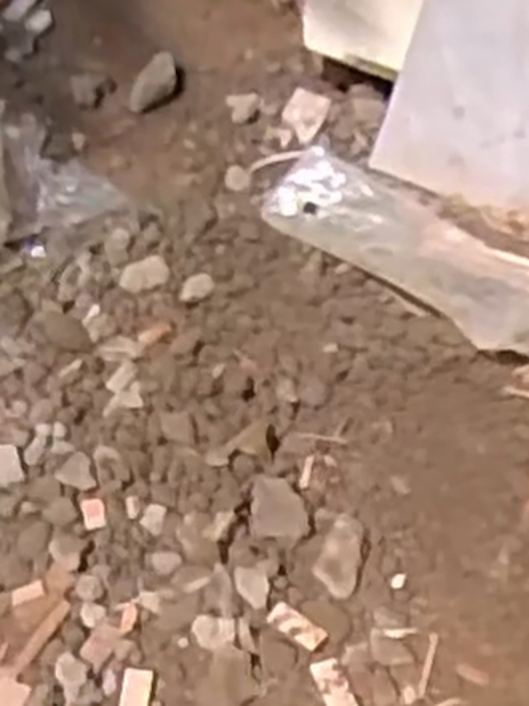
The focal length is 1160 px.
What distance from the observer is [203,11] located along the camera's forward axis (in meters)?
0.911

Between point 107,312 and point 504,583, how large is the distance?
1.012 ft

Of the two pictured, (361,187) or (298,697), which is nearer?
(298,697)

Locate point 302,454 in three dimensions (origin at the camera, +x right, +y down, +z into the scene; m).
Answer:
(0.023, 0.062, 0.699)

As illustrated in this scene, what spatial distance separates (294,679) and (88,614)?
125 mm

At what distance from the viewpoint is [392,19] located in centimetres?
78.8

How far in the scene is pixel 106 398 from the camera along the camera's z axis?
2.428 feet

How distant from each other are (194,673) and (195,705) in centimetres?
2.0

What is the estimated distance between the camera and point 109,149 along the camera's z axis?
2.764ft

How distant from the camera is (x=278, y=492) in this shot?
2.242 ft

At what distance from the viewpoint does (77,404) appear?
2.425 ft

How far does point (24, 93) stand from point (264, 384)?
31.2 centimetres

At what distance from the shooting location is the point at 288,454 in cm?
69.9

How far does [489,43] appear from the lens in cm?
73.4

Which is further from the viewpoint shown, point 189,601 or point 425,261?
point 425,261

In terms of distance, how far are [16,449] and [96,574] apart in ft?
0.333

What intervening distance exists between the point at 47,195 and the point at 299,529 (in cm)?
30.5

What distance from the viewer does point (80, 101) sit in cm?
86.8

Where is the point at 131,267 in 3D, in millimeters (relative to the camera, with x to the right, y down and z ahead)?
(-89, -57, 789)

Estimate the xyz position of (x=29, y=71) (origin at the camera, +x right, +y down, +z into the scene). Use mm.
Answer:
(-178, -212, 896)
